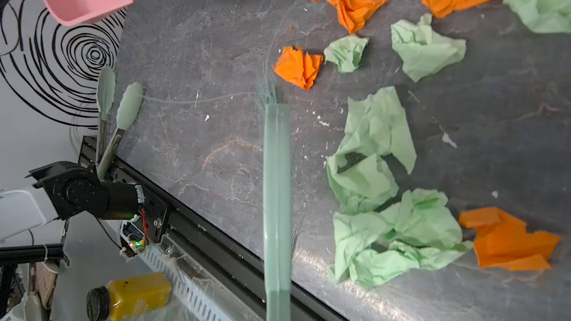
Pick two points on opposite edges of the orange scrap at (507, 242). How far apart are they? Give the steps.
Physical size ≈ 3.9 cm
Opposite edges: (506, 269), (510, 214)
Size in pixels = √((510 − 506)² + (269 − 214)²) = 55 px
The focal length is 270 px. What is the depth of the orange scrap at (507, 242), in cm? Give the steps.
Depth = focal length × physical size ÷ size in pixels = 270 × 3.9 ÷ 55 = 19.1 cm
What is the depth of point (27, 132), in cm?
61.3
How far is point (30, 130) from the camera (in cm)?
61.6
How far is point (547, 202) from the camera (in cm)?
20.4
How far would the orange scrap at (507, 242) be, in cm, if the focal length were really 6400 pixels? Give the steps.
Depth = focal length × physical size ÷ size in pixels = 6400 × 3.9 ÷ 55 = 453.8 cm
